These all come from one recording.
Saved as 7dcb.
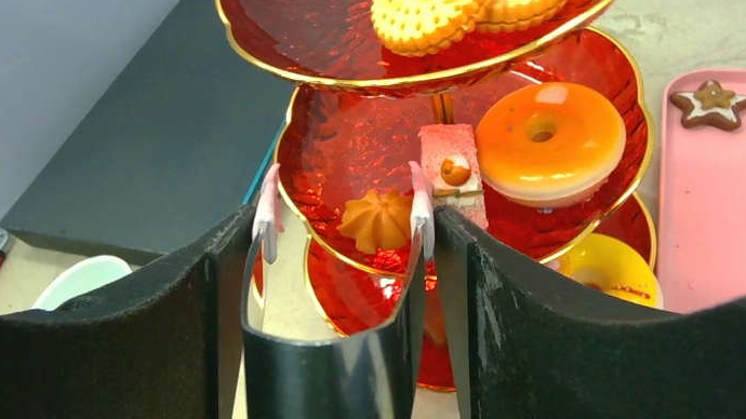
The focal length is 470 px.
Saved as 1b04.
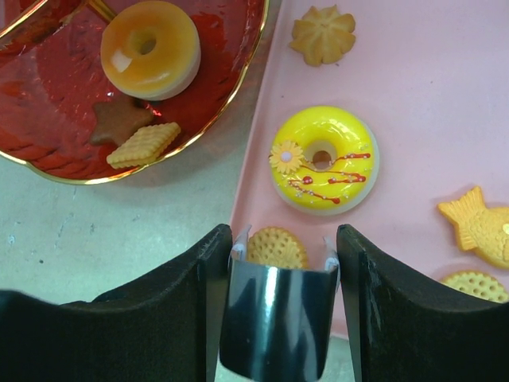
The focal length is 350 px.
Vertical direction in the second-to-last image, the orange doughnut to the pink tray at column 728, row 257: down.
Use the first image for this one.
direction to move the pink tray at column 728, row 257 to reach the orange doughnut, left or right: left
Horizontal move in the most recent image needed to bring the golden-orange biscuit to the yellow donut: left.
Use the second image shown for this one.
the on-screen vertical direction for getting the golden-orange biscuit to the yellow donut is up
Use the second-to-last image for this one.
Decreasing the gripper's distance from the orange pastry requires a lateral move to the right.
